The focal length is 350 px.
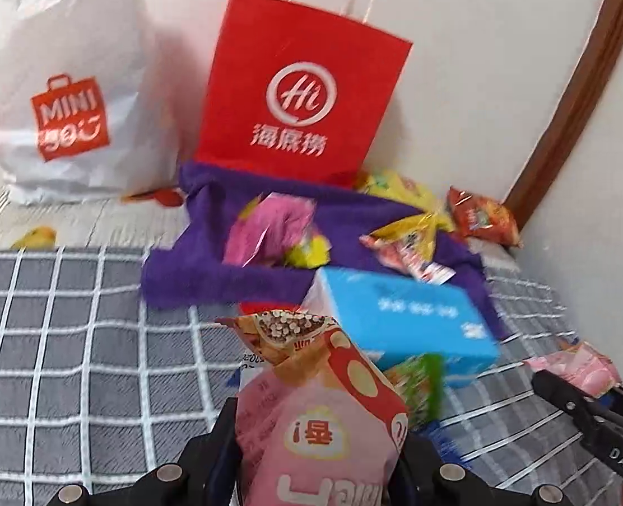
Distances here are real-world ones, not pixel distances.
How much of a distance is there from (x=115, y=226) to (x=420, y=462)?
0.364 m

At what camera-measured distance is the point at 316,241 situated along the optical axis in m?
0.326

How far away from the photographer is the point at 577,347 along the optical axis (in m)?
0.176

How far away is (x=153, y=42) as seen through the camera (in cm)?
30.7

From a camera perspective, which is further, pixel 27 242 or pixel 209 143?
pixel 209 143

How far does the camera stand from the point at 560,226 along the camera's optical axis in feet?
2.074

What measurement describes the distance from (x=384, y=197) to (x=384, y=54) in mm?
222

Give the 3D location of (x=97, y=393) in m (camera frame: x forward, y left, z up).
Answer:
(0.181, 0.142, -0.085)

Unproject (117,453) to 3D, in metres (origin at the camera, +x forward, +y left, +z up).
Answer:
(0.157, 0.118, -0.114)

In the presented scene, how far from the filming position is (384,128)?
0.573 metres

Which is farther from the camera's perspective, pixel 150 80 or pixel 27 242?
pixel 150 80

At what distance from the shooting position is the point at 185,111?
465mm

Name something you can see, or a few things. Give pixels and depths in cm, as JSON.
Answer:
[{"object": "pink snack bag", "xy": [320, 468], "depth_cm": 6.7}]

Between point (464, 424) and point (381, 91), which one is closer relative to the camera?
point (464, 424)

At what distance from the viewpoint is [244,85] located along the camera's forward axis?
0.379m

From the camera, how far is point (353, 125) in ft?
1.447

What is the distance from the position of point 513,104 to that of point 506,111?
0.94 inches

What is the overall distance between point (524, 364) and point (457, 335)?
0.175 m
